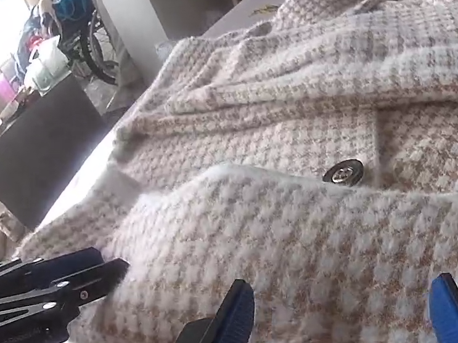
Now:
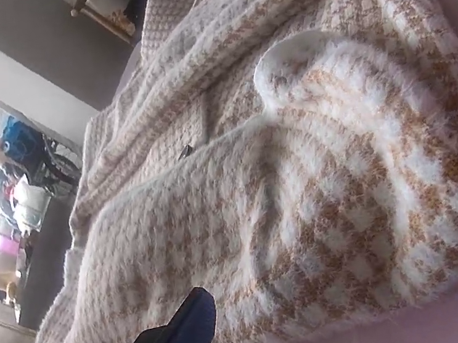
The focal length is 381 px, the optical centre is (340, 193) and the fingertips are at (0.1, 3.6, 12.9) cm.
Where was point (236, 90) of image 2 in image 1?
[423, 136]
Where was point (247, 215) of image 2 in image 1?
out of view
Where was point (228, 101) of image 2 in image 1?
[409, 140]
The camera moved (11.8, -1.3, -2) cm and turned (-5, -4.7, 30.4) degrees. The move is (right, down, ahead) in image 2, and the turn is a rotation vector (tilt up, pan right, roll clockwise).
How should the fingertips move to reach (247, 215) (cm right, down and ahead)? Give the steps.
In image 1: out of view, so can't triangulate
Depth ≈ 16.2 cm
Right of the camera ≈ -4.1 cm
Down from the camera ≈ 1.0 cm
From the fingertips = (right, down, depth) − fingertips = (-4.1, 1.0, 16.2) − (0.1, 3.6, 12.9) = (-4.2, -2.6, 3.3) cm
Between the fingers? no
